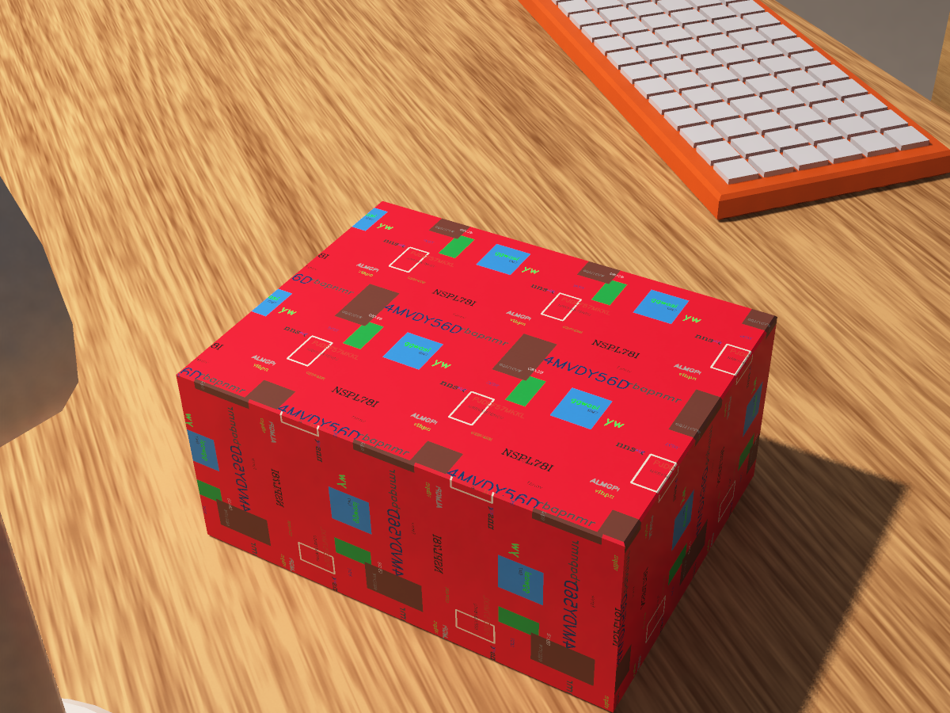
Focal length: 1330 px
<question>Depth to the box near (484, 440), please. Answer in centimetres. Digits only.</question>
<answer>40.5</answer>
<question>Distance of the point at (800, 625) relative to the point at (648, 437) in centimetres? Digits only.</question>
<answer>9.3</answer>
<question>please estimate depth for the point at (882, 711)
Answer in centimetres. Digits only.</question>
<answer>41.4</answer>
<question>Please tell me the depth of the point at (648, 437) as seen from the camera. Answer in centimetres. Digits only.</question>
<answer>40.5</answer>
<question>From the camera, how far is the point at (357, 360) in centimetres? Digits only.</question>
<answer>43.8</answer>
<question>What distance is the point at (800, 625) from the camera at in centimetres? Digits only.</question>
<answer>44.2</answer>
